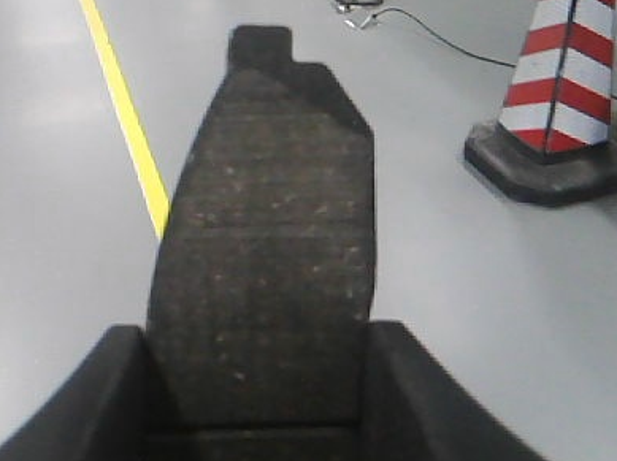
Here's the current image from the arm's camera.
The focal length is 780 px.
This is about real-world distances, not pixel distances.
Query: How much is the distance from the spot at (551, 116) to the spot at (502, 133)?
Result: Close to 0.19 meters.
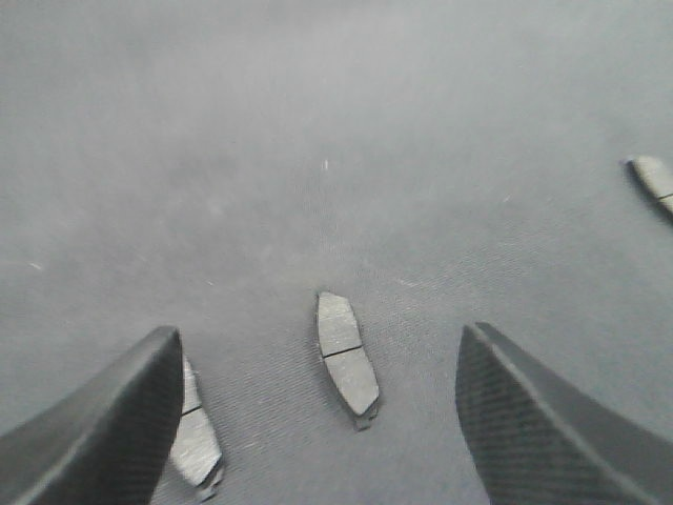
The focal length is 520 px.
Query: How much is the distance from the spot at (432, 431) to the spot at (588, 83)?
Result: Close to 0.45 meters.
